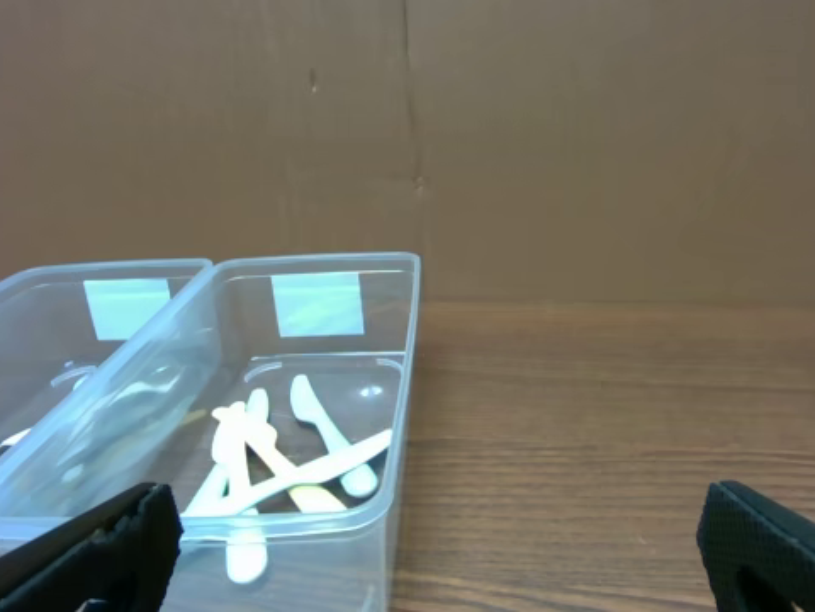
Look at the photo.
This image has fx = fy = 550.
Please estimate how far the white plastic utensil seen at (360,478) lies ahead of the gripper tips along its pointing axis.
About 21.2 cm along the axis.
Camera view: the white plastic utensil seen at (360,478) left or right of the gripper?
I'm going with left.
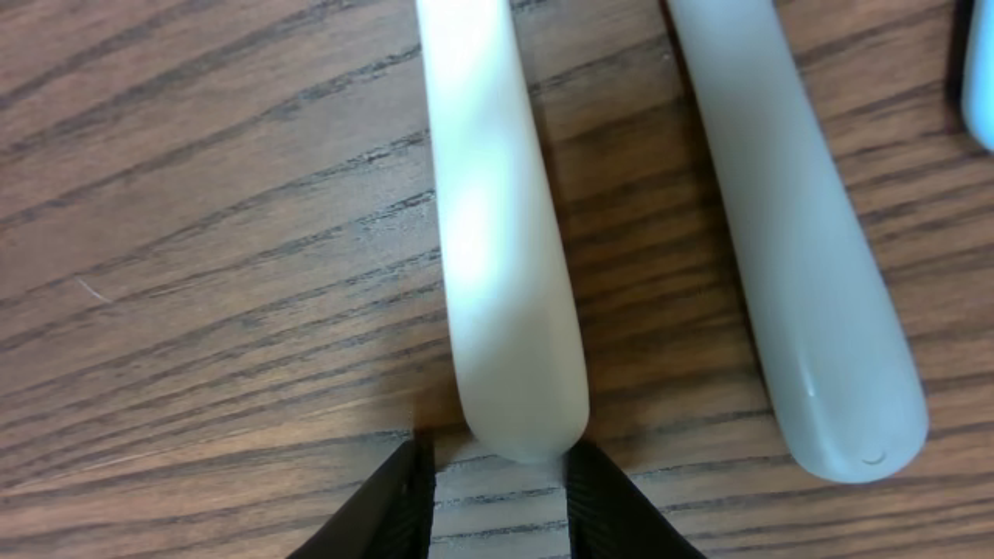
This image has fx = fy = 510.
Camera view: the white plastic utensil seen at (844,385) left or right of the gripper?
I'm going with right.
